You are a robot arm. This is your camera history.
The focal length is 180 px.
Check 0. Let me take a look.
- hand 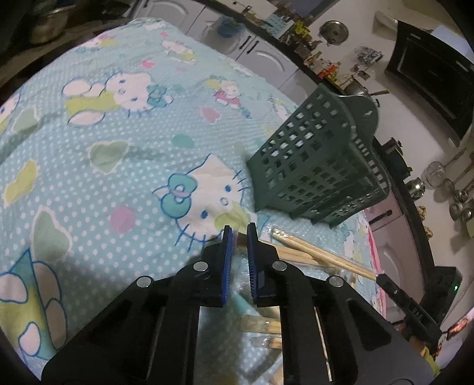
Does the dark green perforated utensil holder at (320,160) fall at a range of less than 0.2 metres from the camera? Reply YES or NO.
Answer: YES
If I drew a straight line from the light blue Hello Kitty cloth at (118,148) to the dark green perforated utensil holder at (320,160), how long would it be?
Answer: 0.156 metres
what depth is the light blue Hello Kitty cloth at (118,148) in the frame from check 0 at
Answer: 0.116 metres
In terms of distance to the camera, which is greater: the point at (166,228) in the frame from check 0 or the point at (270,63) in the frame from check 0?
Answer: The point at (270,63) in the frame from check 0
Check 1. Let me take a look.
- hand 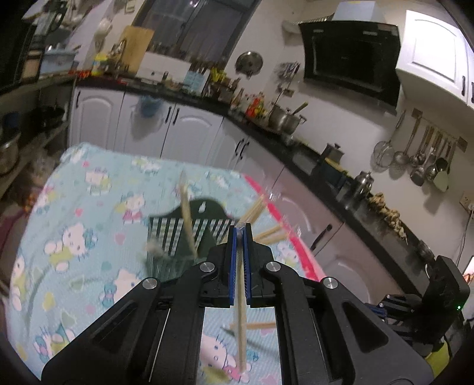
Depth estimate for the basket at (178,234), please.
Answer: 0.296 metres
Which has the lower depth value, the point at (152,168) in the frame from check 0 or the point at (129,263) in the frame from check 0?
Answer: The point at (129,263) in the frame from check 0
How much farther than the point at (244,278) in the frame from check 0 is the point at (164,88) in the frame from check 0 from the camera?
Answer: 0.062 metres
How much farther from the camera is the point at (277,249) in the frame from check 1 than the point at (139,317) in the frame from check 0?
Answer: 0.450 metres
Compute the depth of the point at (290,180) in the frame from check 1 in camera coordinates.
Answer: 0.793 metres
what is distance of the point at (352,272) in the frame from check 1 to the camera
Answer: 0.488 metres
